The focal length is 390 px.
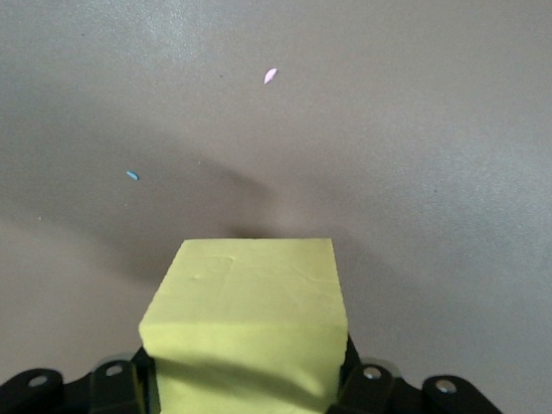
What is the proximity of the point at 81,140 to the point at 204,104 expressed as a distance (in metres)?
0.07

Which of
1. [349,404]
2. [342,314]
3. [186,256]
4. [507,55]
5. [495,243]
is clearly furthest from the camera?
[495,243]

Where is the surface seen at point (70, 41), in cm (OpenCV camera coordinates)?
(-10.4, -8.4, 19.5)

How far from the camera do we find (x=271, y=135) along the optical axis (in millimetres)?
208

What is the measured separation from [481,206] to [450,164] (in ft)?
0.10

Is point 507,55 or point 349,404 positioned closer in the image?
point 349,404

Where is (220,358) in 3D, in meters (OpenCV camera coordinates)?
(-0.016, 0.045, 0.117)

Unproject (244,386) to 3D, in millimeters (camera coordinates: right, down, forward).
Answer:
(-10, 55, 120)

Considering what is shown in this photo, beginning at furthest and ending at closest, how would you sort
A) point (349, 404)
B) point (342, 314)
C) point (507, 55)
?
1. point (507, 55)
2. point (342, 314)
3. point (349, 404)

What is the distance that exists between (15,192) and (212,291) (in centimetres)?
15.6

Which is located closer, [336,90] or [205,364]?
[205,364]

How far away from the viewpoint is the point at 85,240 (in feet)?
0.74

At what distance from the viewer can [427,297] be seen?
9.22 inches

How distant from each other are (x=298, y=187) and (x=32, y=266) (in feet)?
0.53

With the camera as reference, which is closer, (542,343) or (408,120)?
(408,120)

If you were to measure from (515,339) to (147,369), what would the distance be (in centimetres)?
22.7

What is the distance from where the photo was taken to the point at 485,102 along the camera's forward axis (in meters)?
0.20

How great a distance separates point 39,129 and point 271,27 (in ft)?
0.44

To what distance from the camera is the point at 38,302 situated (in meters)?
0.24

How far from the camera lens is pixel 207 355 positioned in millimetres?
117

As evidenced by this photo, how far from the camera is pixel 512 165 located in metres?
0.21

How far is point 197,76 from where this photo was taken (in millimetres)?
200

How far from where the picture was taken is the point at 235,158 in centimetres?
21.1
